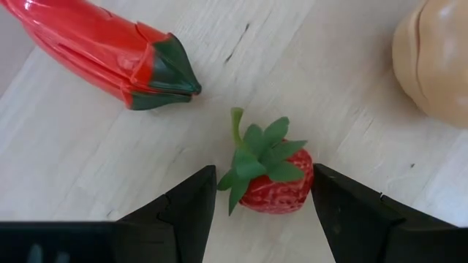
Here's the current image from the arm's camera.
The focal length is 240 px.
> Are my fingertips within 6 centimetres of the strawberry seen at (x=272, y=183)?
Yes.
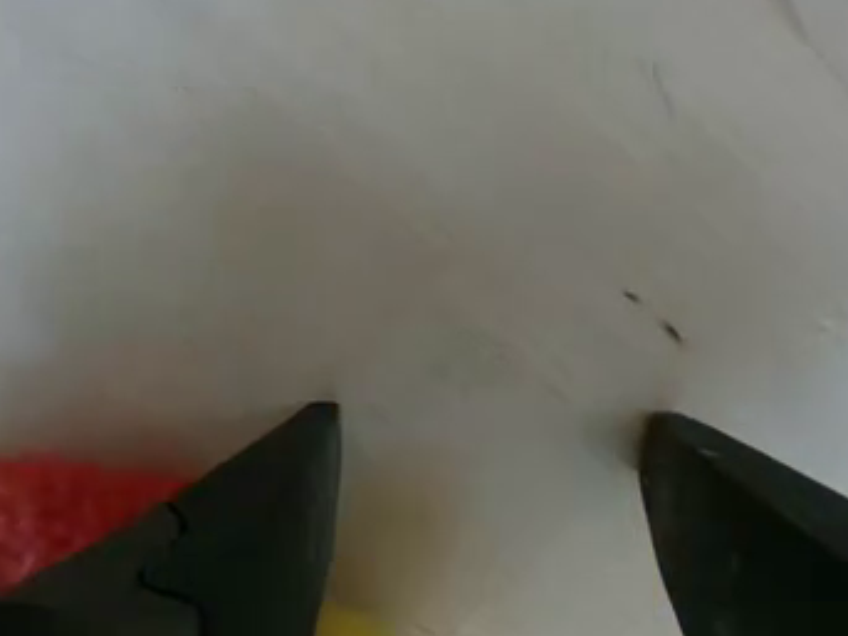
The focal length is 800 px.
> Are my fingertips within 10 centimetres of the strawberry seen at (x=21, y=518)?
Yes.
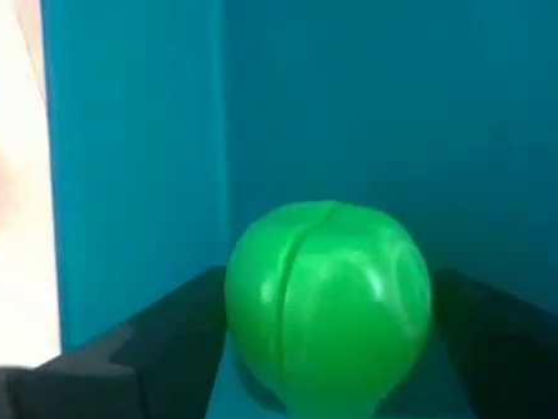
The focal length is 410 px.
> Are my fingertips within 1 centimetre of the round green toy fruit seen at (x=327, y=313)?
No.
